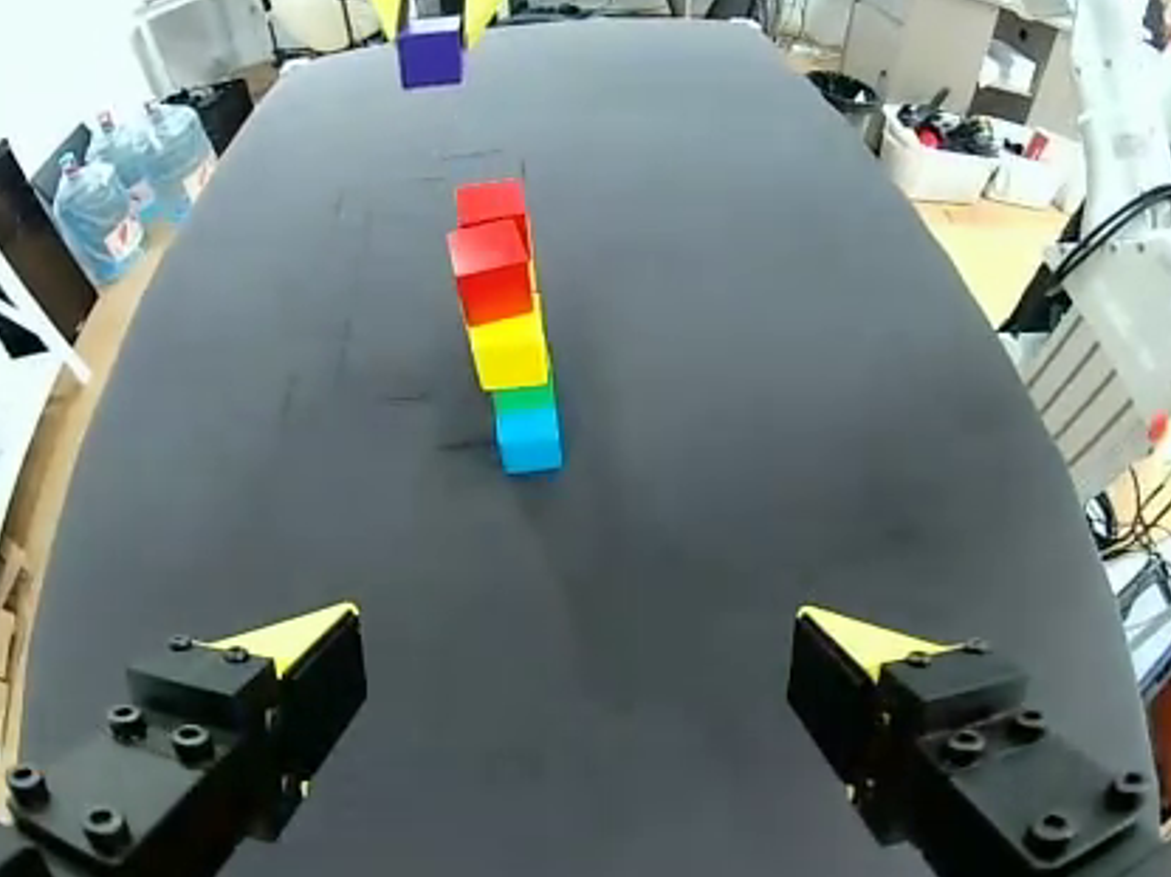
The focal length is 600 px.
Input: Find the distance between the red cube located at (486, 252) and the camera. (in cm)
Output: Somewhere near 23.6 cm.
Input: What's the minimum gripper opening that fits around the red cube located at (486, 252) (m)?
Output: It measures about 0.029 m.
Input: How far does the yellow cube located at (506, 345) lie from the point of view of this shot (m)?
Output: The camera is 0.246 m from the yellow cube located at (506, 345).
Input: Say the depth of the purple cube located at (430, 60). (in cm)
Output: It's about 25.1 cm away.
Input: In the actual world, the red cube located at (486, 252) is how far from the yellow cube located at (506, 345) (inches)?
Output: I get 1.6 in.
